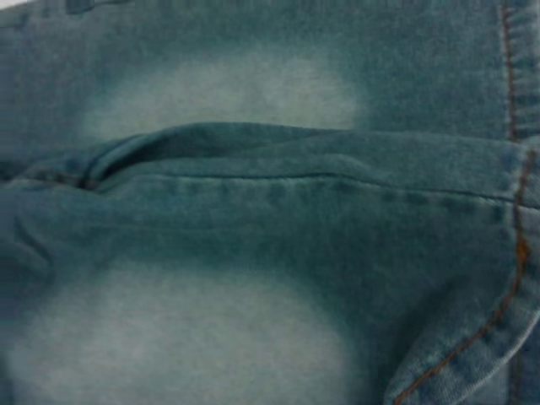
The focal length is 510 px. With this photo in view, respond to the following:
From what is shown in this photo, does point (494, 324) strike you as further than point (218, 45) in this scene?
No

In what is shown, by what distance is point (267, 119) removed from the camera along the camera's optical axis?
286mm

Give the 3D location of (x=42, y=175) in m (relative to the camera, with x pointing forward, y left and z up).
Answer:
(0.281, 0.127, 0.016)

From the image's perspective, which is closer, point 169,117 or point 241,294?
point 241,294

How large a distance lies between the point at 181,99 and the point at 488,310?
207 mm

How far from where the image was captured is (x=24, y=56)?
1.248 feet

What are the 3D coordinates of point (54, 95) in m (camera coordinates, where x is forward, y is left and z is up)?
(0.352, 0.151, 0.074)

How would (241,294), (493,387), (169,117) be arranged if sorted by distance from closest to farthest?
(493,387) < (241,294) < (169,117)

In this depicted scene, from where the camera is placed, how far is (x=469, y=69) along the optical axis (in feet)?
0.83

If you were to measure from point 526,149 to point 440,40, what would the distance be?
0.314ft

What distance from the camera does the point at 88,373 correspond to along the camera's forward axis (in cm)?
25.8

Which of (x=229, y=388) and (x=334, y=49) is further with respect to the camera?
(x=334, y=49)

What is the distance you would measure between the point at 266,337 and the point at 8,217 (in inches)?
6.11

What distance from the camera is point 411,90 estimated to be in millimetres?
262

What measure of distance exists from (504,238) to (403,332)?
56mm

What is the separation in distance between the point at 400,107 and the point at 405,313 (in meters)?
0.10

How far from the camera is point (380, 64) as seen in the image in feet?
0.90

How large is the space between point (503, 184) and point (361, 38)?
12.5 cm

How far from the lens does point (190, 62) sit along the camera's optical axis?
322 mm

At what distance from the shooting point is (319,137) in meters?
0.24

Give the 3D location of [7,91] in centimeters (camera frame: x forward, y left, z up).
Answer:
(37.1, 19.3, 8.1)

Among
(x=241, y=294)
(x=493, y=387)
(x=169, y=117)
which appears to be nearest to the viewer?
(x=493, y=387)

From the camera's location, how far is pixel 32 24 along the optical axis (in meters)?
0.39
